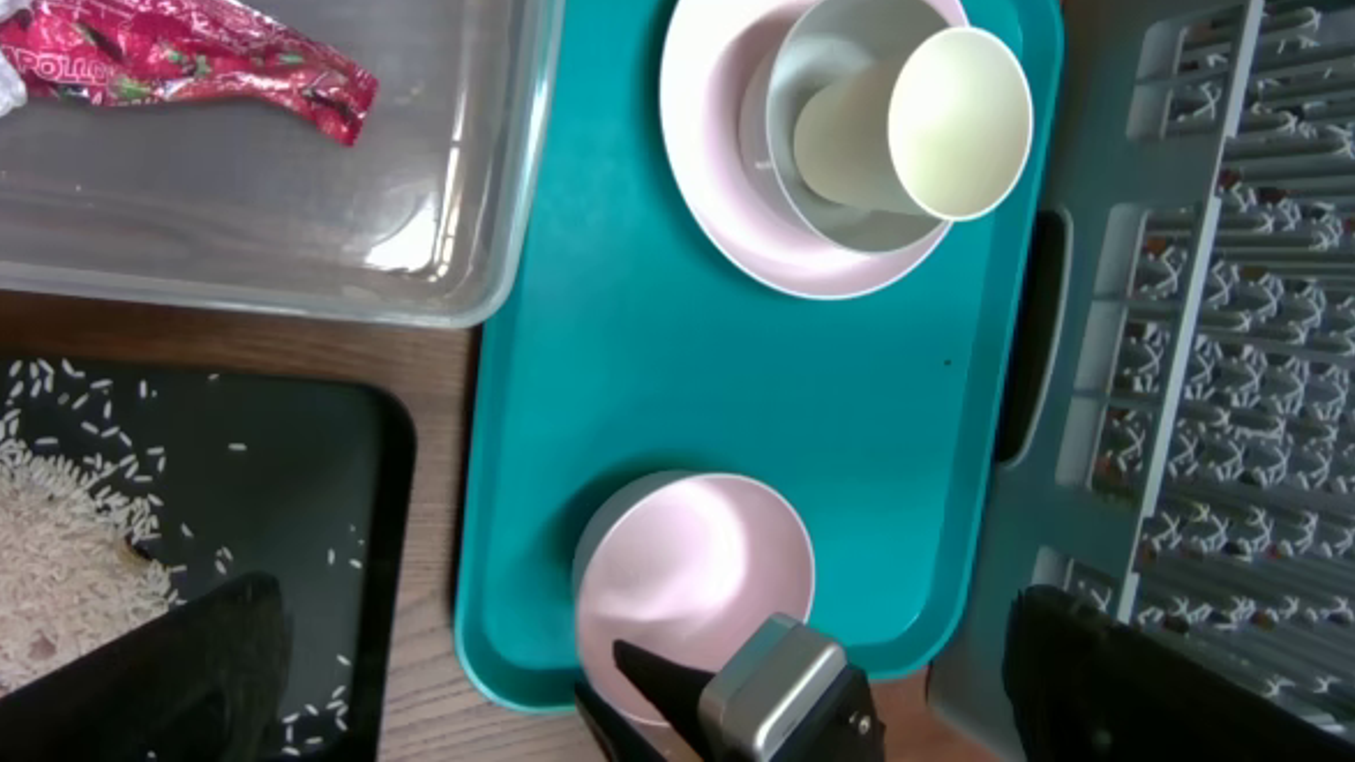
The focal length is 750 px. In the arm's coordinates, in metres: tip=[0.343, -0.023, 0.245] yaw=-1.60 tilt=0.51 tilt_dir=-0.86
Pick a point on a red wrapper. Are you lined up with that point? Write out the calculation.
Red wrapper: at (132, 35)
Going straight down, the gripper lands at: (426, 360)
Gap right in the image ≈ -0.095 m
Gap up in the image ≈ 0.117 m
Image right, in the arm's axes = (cos(yaw), sin(yaw)) = (cos(-1.60), sin(-1.60)) = (-0.029, -1.000)
Image up, in the arm's axes = (-sin(yaw), cos(yaw)) = (1.000, -0.029)
Move = gap right × image right + gap up × image up = -0.095 × (-0.029, -1.000) + 0.117 × (1.000, -0.029) = (0.120, 0.092) m
Goal = tip + move = (0.343, -0.023) + (0.120, 0.092) = (0.463, 0.069) m
Distance to move = √(0.120² + 0.092²) = 0.151 m
Lined up (within 0.02 m)? 0.151 ≥ 0.02, so no
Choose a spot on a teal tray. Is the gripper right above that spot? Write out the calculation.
Teal tray: at (661, 368)
Going straight down, the gripper lands at: (426, 360)
Gap right in the image ≈ 0.111 m
Gap up in the image ≈ -0.009 m
Image right, in the arm's axes = (cos(yaw), sin(yaw)) = (cos(-1.60), sin(-1.60)) = (-0.029, -1.000)
Image up, in the arm's axes = (-sin(yaw), cos(yaw)) = (1.000, -0.029)
Move = gap right × image right + gap up × image up = 0.111 × (-0.029, -1.000) + (-0.009) × (1.000, -0.029) = (-0.012, -0.111) m
Goal = tip + move = (0.343, -0.023) + (-0.012, -0.111) = (0.331, -0.134) m
Distance to move = √((-0.012)² + (-0.111)²) = 0.112 m
Lined up (within 0.02 m)? 0.112 ≥ 0.02, so no
